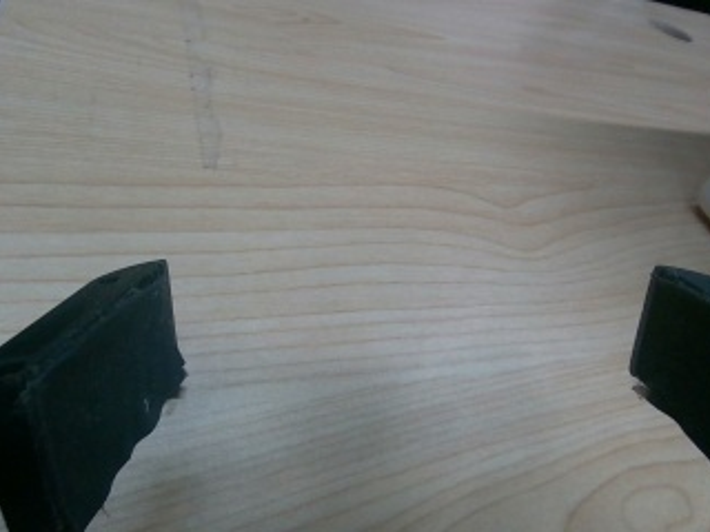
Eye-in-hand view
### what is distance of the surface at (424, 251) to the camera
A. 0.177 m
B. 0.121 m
A

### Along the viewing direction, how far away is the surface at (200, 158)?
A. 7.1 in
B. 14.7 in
A

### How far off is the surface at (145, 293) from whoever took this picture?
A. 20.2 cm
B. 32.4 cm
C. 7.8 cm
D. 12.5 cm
C

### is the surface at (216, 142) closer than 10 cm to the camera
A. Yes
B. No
B

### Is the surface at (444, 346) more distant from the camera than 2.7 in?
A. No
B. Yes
B

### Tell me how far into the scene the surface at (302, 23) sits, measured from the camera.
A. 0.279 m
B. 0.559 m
A

